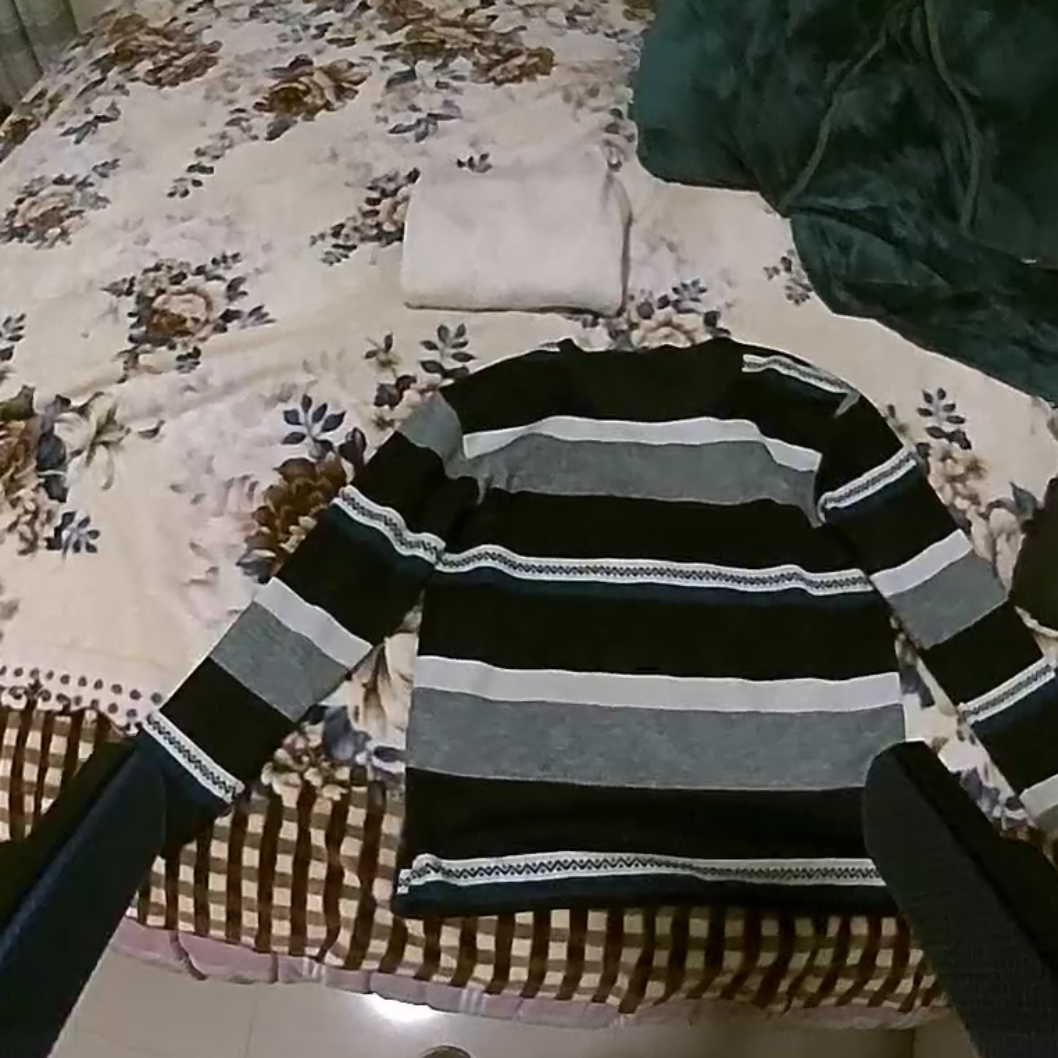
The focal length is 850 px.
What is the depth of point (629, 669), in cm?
73.9
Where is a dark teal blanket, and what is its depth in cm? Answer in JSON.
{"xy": [935, 111], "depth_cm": 95.4}
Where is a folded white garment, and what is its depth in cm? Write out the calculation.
Location: (518, 236)
Edge pixels: (405, 222), (630, 231)
Span in the image = √((630 − 405)² + (231 − 222)²) = 225 px
Real span ≈ 26.3 cm
Depth = focal length × real span / span in the image = 850 × 26.3 / 225 = 99.4 cm
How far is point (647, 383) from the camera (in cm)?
87.0
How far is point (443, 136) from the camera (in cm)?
115.7
